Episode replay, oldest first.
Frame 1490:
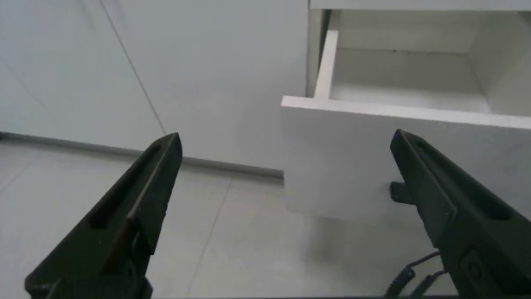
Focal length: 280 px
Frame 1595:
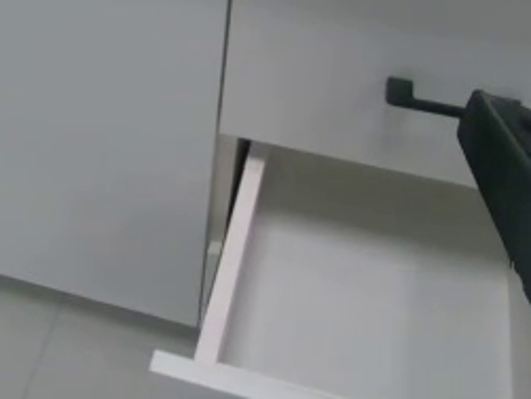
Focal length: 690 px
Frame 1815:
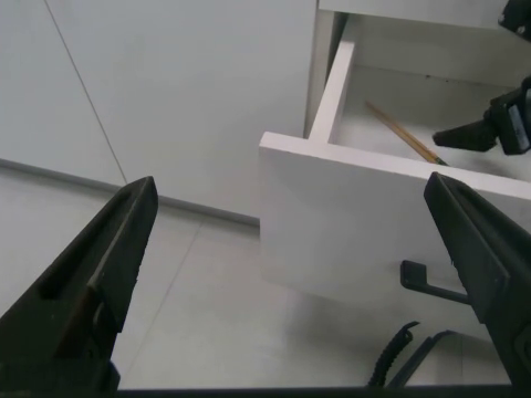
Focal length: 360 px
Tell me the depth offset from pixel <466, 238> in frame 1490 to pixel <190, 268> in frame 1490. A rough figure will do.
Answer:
653mm
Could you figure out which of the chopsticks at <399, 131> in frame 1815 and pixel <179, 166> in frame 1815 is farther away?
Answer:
pixel <179, 166> in frame 1815
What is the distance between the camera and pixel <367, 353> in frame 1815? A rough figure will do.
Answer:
693mm
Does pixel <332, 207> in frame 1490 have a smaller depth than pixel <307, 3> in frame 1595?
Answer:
yep
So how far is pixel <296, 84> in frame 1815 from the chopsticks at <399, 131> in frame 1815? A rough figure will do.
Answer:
173mm
